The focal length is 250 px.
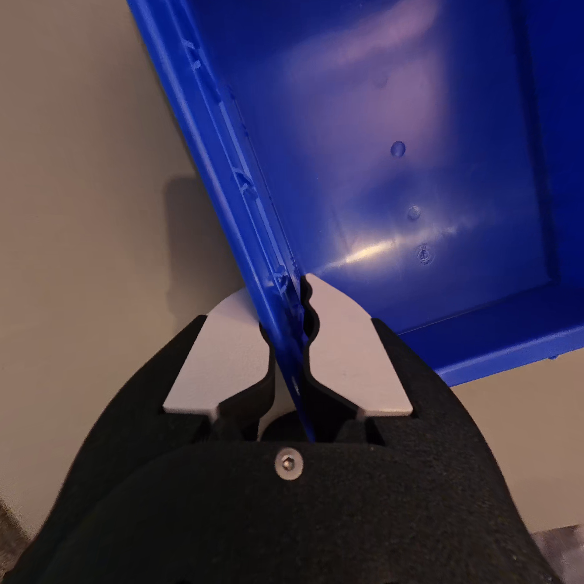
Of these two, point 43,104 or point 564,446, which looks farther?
point 564,446

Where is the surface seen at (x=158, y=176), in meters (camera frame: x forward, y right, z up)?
(0.173, -0.094, 0.081)

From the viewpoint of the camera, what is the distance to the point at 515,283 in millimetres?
186

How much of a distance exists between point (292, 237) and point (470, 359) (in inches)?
5.56

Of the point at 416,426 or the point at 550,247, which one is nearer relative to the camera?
the point at 416,426

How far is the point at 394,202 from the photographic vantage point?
0.174 m

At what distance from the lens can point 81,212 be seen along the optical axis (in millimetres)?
179

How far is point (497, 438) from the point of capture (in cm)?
21.7

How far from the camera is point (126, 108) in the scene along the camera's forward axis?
0.537ft

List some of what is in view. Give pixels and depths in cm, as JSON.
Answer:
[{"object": "bin floor", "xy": [411, 158], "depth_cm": 16.8}]

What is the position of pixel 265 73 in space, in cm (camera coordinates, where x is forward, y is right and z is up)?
(15.6, -1.7, 13.9)

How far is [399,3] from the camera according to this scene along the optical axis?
149 mm

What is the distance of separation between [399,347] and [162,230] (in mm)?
177

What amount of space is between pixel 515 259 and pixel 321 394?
20.1cm

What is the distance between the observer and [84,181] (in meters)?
0.174

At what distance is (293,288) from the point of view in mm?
140

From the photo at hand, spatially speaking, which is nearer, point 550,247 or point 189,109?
point 189,109

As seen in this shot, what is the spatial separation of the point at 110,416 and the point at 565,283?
0.278 metres
